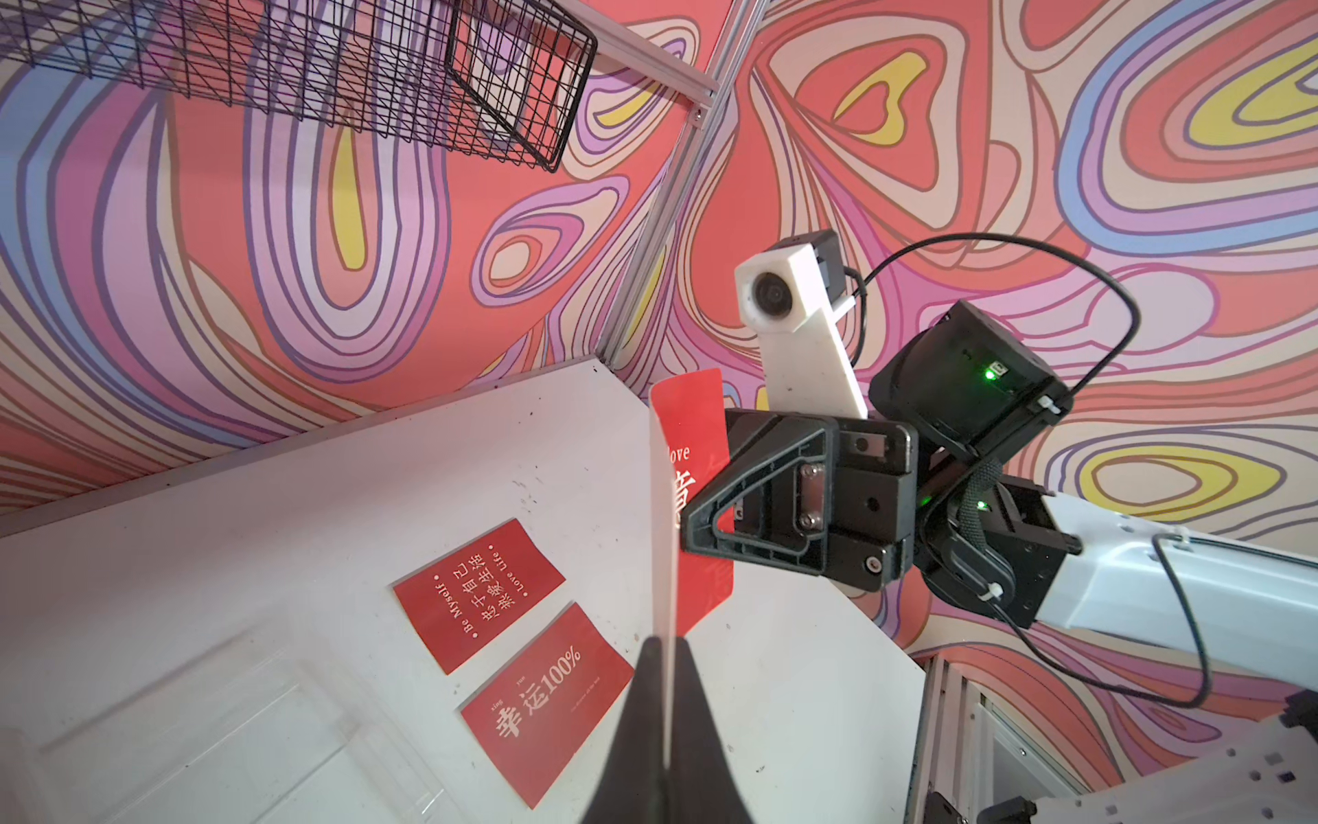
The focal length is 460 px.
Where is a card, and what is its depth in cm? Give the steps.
Location: (464, 599)
Edges: (448, 554), (506, 627)
Span in the image = √((506 - 448)² + (627 - 554)²) = 93 px
Physical span ≈ 9.3 cm
Distance = focal length · physical span / span in the image = 460 · 9.3 / 93 = 46.0 cm
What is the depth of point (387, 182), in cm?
45.1
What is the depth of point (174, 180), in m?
0.340
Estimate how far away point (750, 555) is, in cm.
19.6
